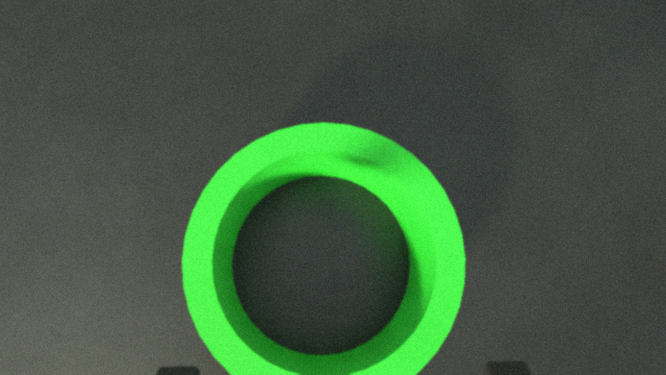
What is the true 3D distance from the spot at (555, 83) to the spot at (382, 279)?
roughly 12.1 centimeters
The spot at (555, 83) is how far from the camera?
Around 24.4 centimeters.
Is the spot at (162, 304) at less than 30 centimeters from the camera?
yep
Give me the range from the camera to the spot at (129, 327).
21.7 centimeters or so.
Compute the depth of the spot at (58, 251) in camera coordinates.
About 22.1 centimeters from the camera.
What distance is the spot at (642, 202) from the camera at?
23.7 centimeters or so.
